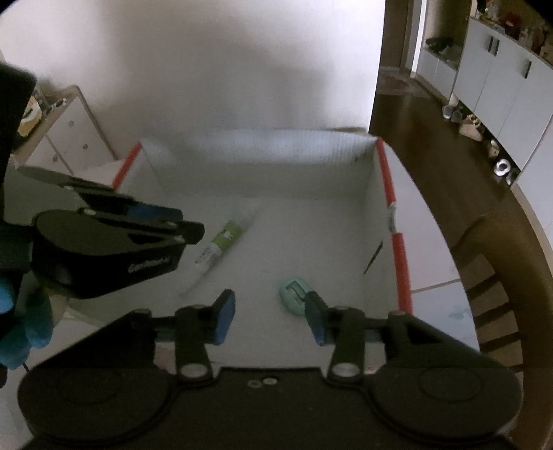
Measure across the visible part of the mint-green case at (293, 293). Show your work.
Real size ≈ 3.5 cm
Edge pixels: (289, 311), (298, 277)
Size in the image = sqrt((298 - 289)^2 + (311 - 277)^2) = 35 px
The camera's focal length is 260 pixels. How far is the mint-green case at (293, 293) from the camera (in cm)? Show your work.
Depth = focal length * real size / size in the image = 260 * 3.5 / 35 = 26.0 cm
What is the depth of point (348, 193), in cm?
29.7
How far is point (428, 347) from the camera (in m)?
0.064
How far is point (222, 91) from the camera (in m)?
0.904
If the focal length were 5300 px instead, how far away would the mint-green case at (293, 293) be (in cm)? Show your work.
Depth = focal length * real size / size in the image = 5300 * 3.5 / 35 = 530.0 cm
